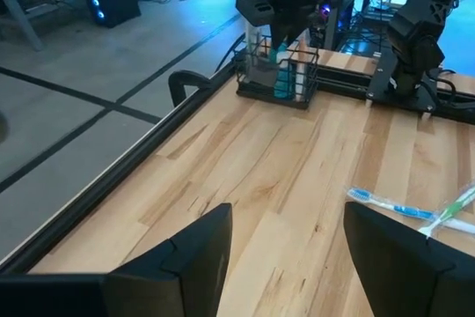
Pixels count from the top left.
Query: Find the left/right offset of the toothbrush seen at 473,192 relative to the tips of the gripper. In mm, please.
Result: right: 289
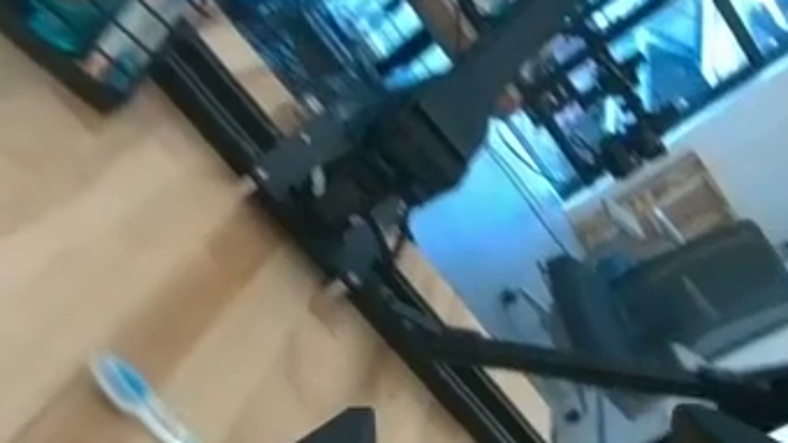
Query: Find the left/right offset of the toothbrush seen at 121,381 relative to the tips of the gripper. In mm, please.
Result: left: 186
